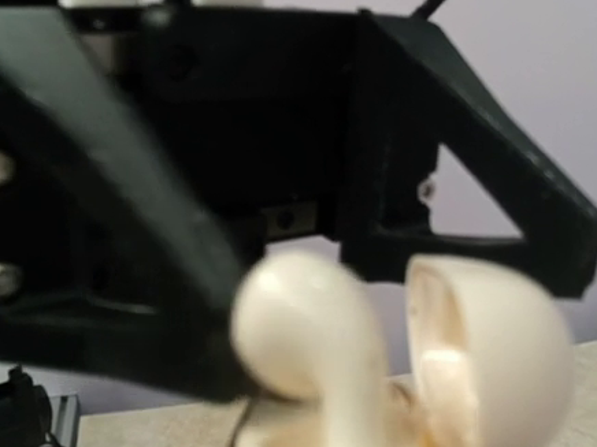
checking depth order, the spot at pixel (x=247, y=379) or the spot at pixel (x=312, y=211) nearer the camera?
spot at pixel (x=247, y=379)

How far from the camera would you say the spot at pixel (x=84, y=2) is? Use cm. Number only.
15.2

Guess how far the spot at pixel (x=73, y=122) is from the lens. Use cm. Number only.
9.7

Tell me the distance from the viewpoint to the spot at pixel (x=397, y=319). Use cm. Number only.
85.7

please estimate depth for the spot at pixel (x=356, y=197)
Use cm. Number only.
17.4

Find the distance between the spot at pixel (x=575, y=410) and the camera. Use cm. Number only.
71.7

